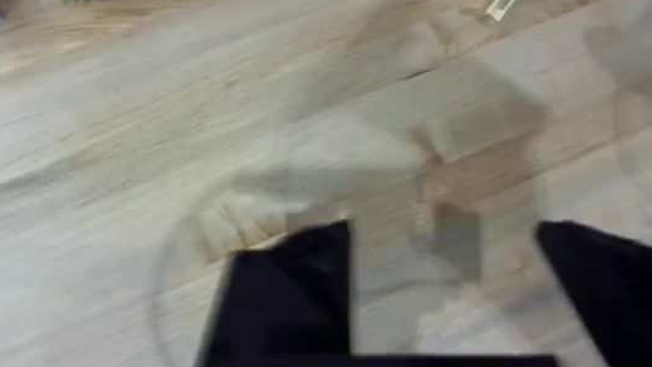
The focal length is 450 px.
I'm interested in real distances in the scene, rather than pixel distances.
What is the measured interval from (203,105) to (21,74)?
0.534ft

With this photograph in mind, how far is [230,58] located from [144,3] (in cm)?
9.3

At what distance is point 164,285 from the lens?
1.320 ft

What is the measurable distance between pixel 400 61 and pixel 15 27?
0.352 metres

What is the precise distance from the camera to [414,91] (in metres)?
0.427

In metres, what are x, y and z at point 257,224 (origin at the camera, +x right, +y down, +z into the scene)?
(-0.062, 0.038, 0.410)

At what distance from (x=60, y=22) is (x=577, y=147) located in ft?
1.641

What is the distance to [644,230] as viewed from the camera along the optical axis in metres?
0.423

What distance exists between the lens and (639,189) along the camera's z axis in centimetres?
42.6

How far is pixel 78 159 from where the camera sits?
410 millimetres

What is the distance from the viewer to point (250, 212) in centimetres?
41.1

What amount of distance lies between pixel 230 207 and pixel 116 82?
15.3cm

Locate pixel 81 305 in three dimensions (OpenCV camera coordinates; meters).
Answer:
(-0.215, 0.108, 0.398)

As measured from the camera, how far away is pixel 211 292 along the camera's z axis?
403mm

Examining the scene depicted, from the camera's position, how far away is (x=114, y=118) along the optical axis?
1.359 feet

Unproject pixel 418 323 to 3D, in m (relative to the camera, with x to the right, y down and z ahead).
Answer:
(0.087, 0.130, 0.407)

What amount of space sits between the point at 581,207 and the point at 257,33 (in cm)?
35.3

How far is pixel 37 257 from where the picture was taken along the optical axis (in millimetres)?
401
